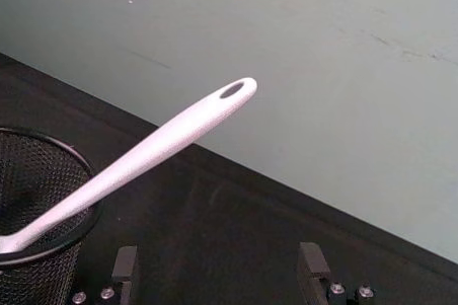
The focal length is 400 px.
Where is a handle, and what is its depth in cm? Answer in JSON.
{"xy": [213, 109], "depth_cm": 16.8}
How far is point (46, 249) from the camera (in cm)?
17.2
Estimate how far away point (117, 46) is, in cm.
77.8
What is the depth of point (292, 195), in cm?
42.1
